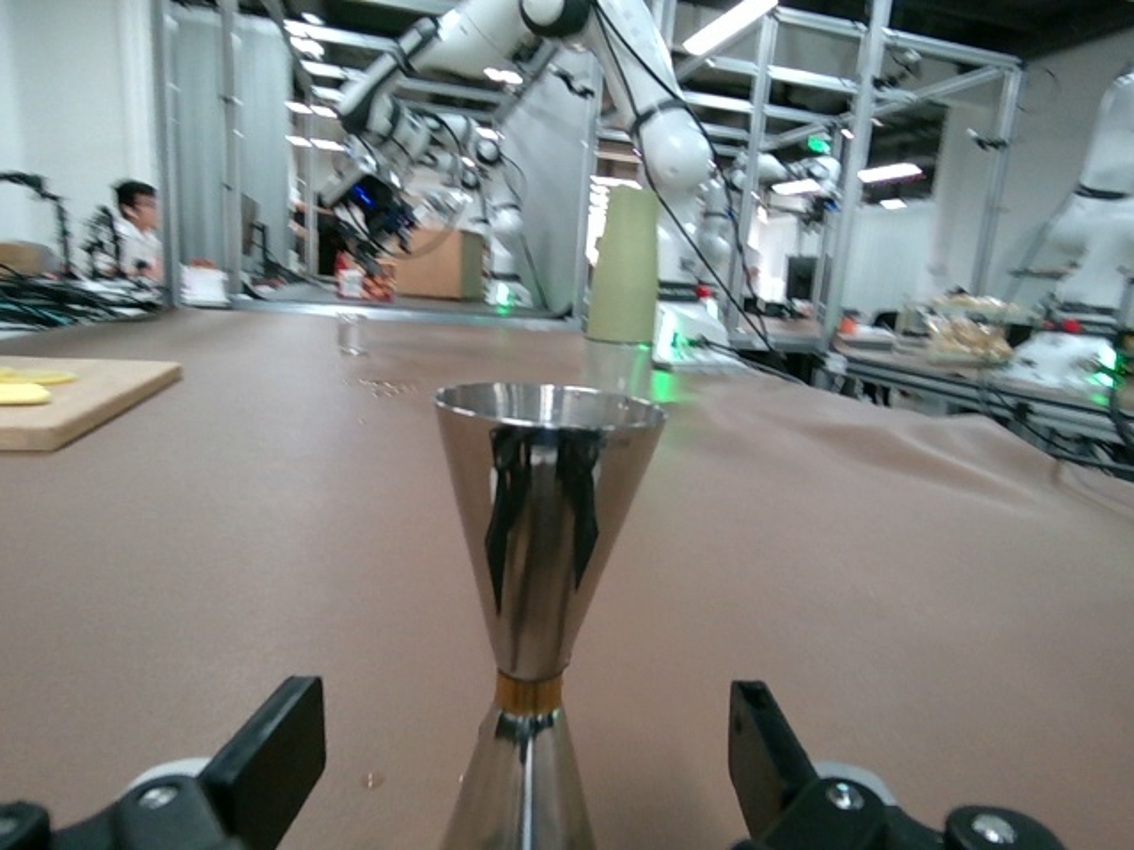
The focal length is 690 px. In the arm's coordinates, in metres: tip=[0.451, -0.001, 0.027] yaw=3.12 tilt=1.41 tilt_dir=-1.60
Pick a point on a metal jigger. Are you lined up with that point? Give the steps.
Metal jigger: pixel (550, 461)
Spot straight below the gripper: (523, 834)
Error right in the picture ≈ 0.002 m
Error up in the picture ≈ -0.022 m, ignoring height (the point only appears above the landing spot because of the viewpoint)
Picture right, in the arm's axes = (cos(yaw), sin(yaw)) = (cos(3.12), sin(3.12)) = (-1.000, 0.022)
Picture up, in the arm's axes = (-sin(yaw), cos(yaw)) = (-0.022, -1.000)
Move = error right × picture right + error up × picture up = 0.002 × (-1.000, 0.022) + (-0.022) × (-0.022, -1.000) = (-0.002, 0.022) m
Target = tip + move = (0.451, -0.001) + (-0.002, 0.022) = (0.449, 0.021) m
Length of the move = √((-0.002)² + 0.022²) = 0.022 m
Lined up (within 0.02 m)? 0.022 ≥ 0.02, so no
